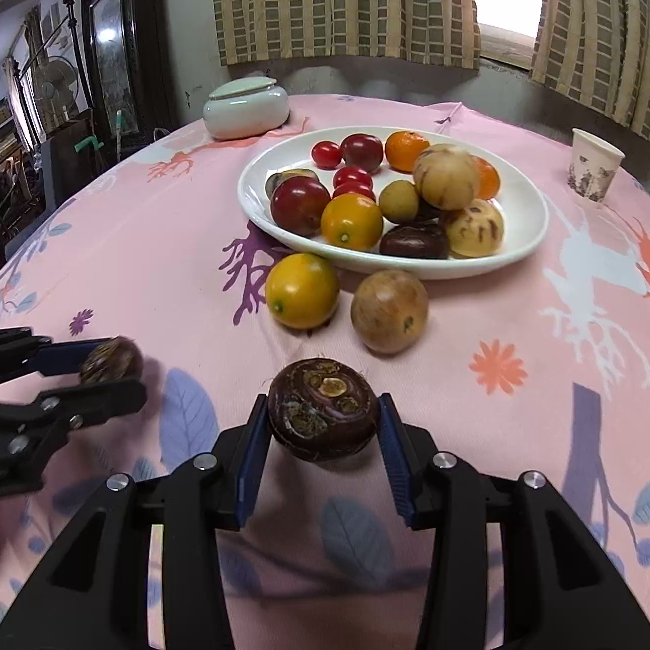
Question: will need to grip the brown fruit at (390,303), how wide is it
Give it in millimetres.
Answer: I'd put it at 37 mm.

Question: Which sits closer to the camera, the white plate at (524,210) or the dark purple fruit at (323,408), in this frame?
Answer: The dark purple fruit, I think.

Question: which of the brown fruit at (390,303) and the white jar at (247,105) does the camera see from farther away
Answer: The white jar is the farther one.

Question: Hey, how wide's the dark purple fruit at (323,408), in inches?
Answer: 1.5 in

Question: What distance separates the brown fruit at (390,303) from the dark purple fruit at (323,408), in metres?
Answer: My estimate is 0.060 m.

